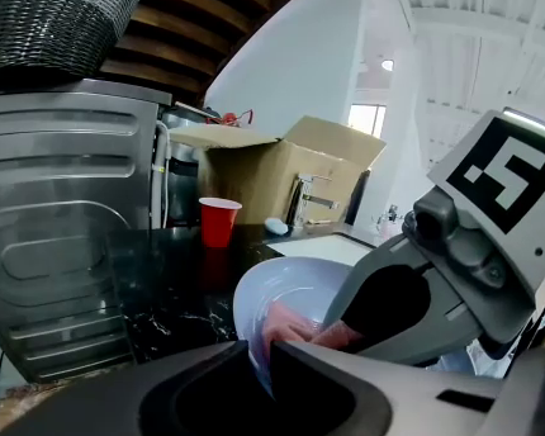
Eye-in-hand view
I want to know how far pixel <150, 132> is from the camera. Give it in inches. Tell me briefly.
About 15.3 inches from the camera.
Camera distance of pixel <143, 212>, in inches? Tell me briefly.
Estimated at 16.8 inches.
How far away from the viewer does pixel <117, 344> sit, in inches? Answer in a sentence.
I'd say 16.2 inches.
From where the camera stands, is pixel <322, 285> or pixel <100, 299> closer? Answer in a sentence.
That would be pixel <322, 285>.
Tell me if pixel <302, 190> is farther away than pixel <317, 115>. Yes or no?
no
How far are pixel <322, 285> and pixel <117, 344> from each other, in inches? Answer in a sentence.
I get 25.7 inches.
